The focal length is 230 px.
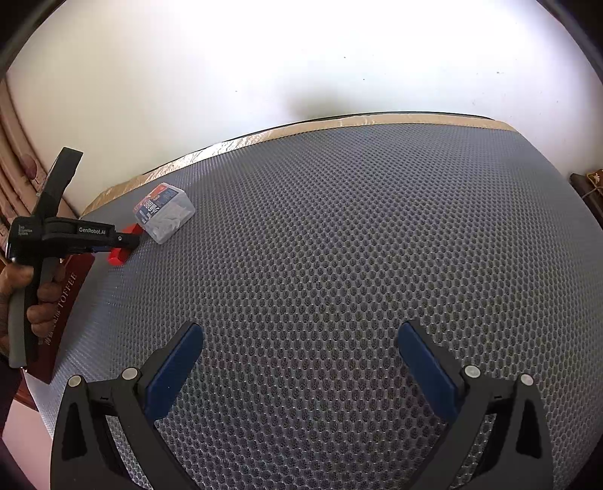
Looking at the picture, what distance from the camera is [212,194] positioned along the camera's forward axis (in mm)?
259

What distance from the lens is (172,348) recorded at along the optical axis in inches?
3.15

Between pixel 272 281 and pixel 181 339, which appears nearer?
pixel 181 339

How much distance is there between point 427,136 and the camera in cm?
23.3

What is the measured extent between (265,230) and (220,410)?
13.8 centimetres

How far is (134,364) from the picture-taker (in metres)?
0.134

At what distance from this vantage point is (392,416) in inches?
3.36

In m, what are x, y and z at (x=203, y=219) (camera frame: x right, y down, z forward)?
(-0.101, -0.037, 0.228)

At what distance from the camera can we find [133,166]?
1.559ft

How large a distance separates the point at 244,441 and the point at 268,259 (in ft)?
0.402

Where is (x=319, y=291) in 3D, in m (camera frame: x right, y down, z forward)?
(0.012, 0.022, 0.140)

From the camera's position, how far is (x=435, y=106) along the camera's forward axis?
0.299 m

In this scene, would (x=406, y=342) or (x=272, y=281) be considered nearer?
(x=406, y=342)

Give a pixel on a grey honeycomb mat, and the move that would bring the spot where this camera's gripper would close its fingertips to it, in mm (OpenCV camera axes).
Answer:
(339, 264), offset (25, -30, 20)

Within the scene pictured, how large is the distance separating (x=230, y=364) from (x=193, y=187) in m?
0.257

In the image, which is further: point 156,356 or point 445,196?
point 445,196

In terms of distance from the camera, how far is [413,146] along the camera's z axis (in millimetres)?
223

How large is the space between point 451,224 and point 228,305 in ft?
0.559
